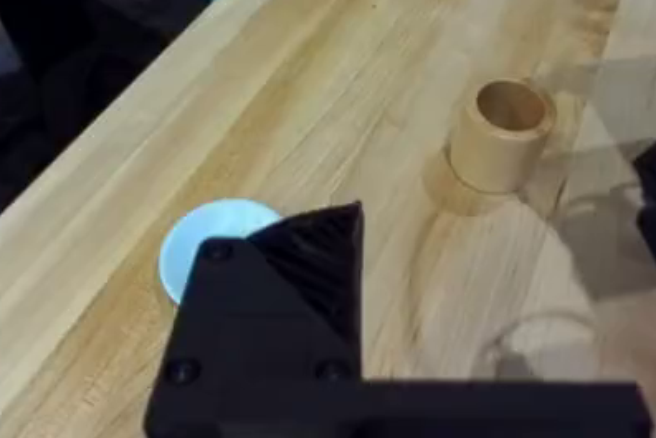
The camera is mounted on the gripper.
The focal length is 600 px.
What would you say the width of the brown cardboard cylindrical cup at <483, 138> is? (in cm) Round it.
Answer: 6 cm.
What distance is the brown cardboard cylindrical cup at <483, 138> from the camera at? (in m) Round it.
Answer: 0.37 m.
